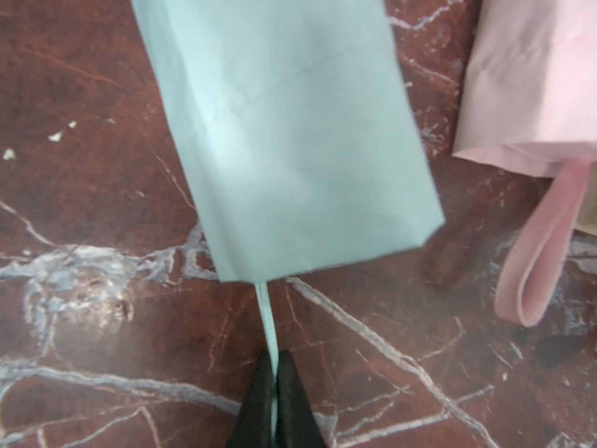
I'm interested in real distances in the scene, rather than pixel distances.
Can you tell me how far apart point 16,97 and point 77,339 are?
0.259 feet

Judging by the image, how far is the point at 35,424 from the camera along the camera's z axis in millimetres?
80

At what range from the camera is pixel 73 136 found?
7.8 centimetres

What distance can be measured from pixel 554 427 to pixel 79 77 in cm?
24.8

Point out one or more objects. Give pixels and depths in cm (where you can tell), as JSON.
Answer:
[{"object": "mint sleeve", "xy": [290, 135]}, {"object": "pink sleeve", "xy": [542, 77], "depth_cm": 8.4}]

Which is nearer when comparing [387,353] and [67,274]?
[67,274]

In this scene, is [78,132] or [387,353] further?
[387,353]

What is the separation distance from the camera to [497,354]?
0.13 meters

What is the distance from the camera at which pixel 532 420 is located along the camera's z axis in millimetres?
132

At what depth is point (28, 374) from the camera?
0.258ft

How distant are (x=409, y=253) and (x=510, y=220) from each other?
0.168ft

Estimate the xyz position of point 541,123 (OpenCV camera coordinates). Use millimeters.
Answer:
(74, -29, 84)

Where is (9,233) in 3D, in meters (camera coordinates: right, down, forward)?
(-0.097, 0.003, 0.075)

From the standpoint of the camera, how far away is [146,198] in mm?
85

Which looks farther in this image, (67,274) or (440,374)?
(440,374)

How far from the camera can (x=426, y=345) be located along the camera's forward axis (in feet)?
0.38

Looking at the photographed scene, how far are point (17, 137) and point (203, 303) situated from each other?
0.08 metres

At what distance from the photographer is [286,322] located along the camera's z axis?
100 mm
